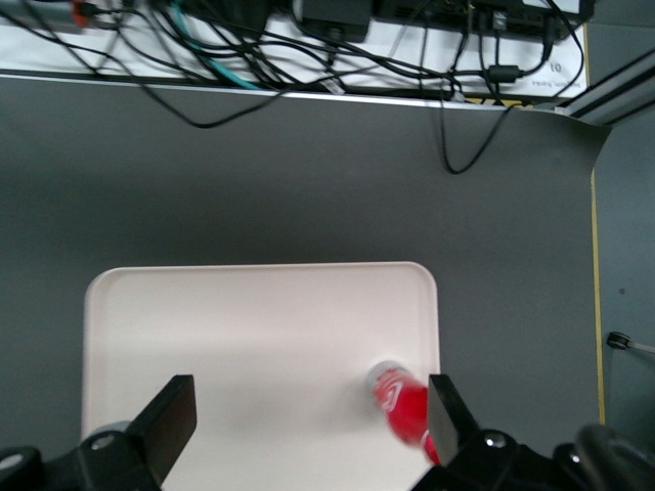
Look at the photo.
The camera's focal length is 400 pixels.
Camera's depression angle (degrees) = 82°
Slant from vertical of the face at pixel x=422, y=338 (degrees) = 89°
